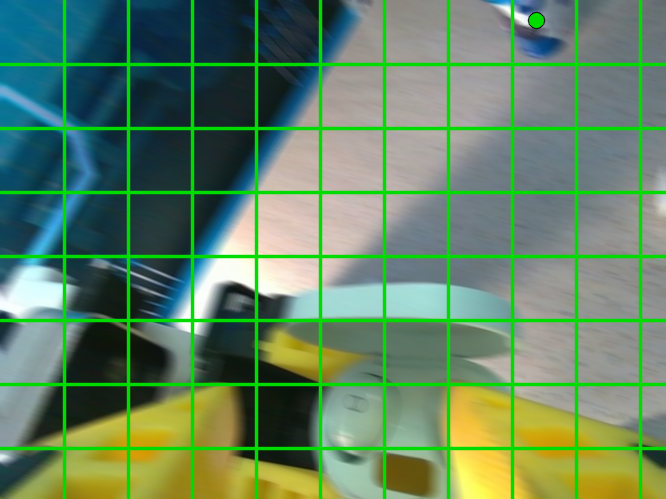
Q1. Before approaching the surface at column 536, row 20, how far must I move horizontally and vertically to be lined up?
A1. right: 7.5 in, up: 4.0 in

